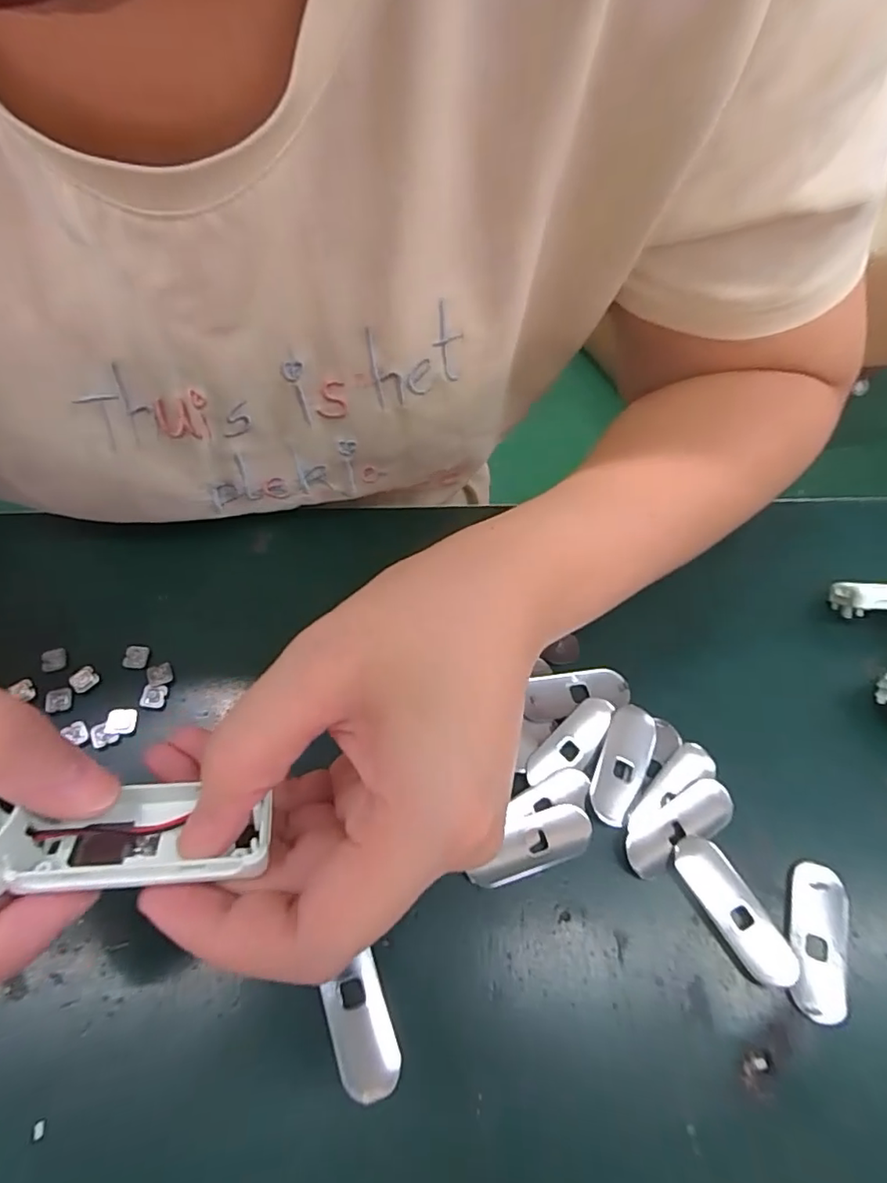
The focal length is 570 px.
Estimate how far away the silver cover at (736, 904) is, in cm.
20.6
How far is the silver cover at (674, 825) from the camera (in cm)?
22.0
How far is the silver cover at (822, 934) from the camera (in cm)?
20.3
